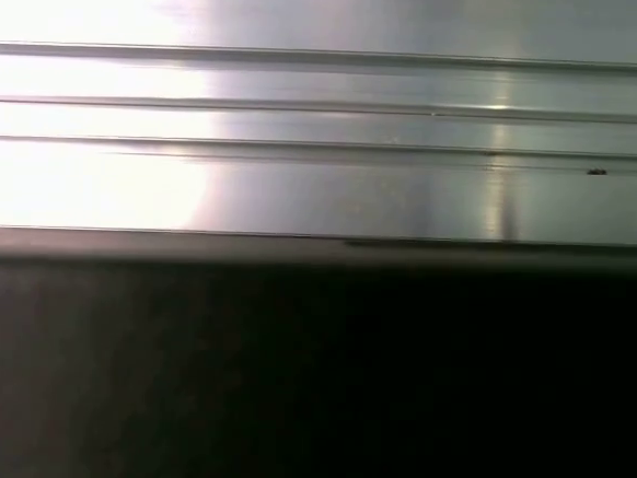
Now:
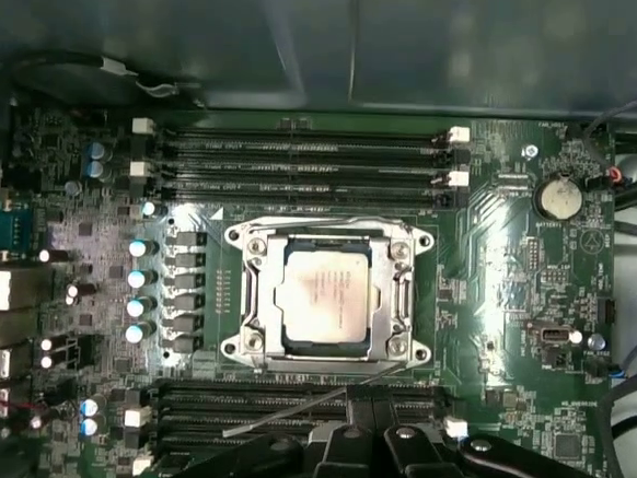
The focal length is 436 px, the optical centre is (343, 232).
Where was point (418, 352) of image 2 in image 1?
out of view
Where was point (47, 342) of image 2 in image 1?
out of view
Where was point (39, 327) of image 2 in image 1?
out of view
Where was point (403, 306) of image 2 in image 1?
out of view
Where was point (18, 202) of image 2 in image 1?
out of view
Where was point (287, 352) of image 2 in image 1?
out of view
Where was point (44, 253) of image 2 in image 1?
out of view
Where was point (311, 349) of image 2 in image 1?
out of view
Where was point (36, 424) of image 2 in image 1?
out of view
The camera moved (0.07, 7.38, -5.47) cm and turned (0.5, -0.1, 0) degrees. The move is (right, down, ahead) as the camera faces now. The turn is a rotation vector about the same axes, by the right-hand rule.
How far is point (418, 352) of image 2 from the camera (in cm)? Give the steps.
In image 1: out of view, so can't triangulate
Estimated depth ≈ 21.6 cm
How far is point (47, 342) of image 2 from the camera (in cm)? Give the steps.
In image 1: out of view, so can't triangulate
Estimated depth ≈ 20.1 cm
